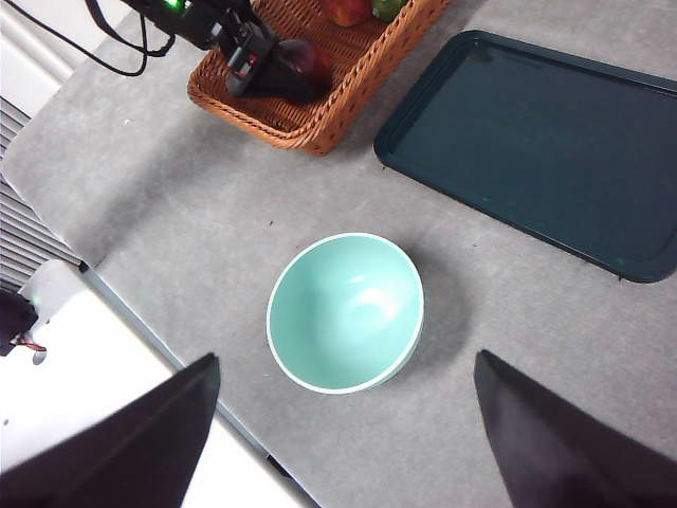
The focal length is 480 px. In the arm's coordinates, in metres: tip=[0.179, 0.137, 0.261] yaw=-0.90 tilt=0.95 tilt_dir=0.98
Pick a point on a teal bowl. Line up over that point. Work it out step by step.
Teal bowl: pixel (344, 320)
Going straight down, the gripper lands at: (484, 465)
Offset right in the image ≈ -0.094 m
Offset up in the image ≈ 0.109 m
Image right, in the arm's axes = (cos(yaw), sin(yaw)) = (cos(-0.90), sin(-0.90)) = (0.622, -0.783)
Image up, in the arm's axes = (-sin(yaw), cos(yaw)) = (0.783, 0.622)
Move = offset right × image right + offset up × image up = -0.094 × (0.622, -0.783) + 0.109 × (0.783, 0.622) = (0.027, 0.141) m
New position = tip + move = (0.179, 0.137) + (0.027, 0.141) = (0.206, 0.278) m
Distance to move = √(0.027² + 0.141²) = 0.144 m
Lined up already (within 0.02 m)? 0.144 ≥ 0.02, so no
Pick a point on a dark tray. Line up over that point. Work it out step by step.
Dark tray: pixel (548, 140)
Going straight down, the gripper lands at: (484, 465)
Offset right in the image ≈ 0.085 m
Offset up in the image ≈ 0.241 m
Image right, in the arm's axes = (cos(yaw), sin(yaw)) = (cos(-0.90), sin(-0.90)) = (0.622, -0.783)
Image up, in the arm's axes = (-sin(yaw), cos(yaw)) = (0.783, 0.622)
Move = offset right × image right + offset up × image up = 0.085 × (0.622, -0.783) + 0.241 × (0.783, 0.622) = (0.242, 0.083) m
New position = tip + move = (0.179, 0.137) + (0.242, 0.083) = (0.421, 0.220) m
Distance to move = √(0.242² + 0.083²) = 0.256 m
Lined up already (within 0.02 m)? 0.256 ≥ 0.02, so no
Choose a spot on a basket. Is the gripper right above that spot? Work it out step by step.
Basket: pixel (355, 71)
Going straight down, the gripper lands at: (484, 465)
Offset right in the image ≈ -0.057 m
Offset up in the image ≈ 0.308 m
Image right, in the arm's axes = (cos(yaw), sin(yaw)) = (cos(-0.90), sin(-0.90)) = (0.622, -0.783)
Image up, in the arm's axes = (-sin(yaw), cos(yaw)) = (0.783, 0.622)
Move = offset right × image right + offset up × image up = -0.057 × (0.622, -0.783) + 0.308 × (0.783, 0.622) = (0.206, 0.236) m
New position = tip + move = (0.179, 0.137) + (0.206, 0.236) = (0.385, 0.373) m
Distance to move = √(0.206² + 0.236²) = 0.313 m
Lined up (within 0.02 m)? 0.313 ≥ 0.02, so no
